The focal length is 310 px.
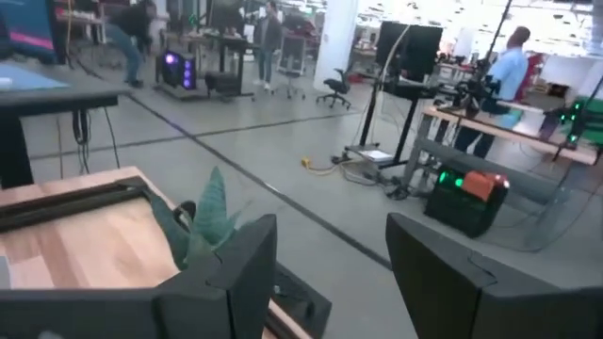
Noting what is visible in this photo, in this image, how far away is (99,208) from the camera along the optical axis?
0.72 m

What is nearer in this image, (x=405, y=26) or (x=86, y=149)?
(x=86, y=149)

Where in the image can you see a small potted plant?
[209,221]

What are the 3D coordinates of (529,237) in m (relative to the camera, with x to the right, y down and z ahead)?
(1.878, 0.543, 2.506)

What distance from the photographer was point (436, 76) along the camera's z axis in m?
3.16

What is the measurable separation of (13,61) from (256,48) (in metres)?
4.47

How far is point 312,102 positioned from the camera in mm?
5905

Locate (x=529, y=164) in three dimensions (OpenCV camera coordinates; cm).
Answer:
(213.9, -7.4, 285.5)

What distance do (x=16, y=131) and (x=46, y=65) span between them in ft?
1.73

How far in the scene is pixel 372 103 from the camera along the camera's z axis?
350.2cm

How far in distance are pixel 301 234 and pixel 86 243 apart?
1729mm

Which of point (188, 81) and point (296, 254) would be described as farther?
point (188, 81)

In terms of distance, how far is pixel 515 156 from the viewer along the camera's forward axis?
307.4 centimetres

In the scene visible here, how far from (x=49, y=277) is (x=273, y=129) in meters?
3.84

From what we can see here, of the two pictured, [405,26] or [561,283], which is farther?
[405,26]

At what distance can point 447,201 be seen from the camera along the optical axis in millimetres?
2615

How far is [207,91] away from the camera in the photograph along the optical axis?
506.3 centimetres

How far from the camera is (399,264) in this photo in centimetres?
9.3
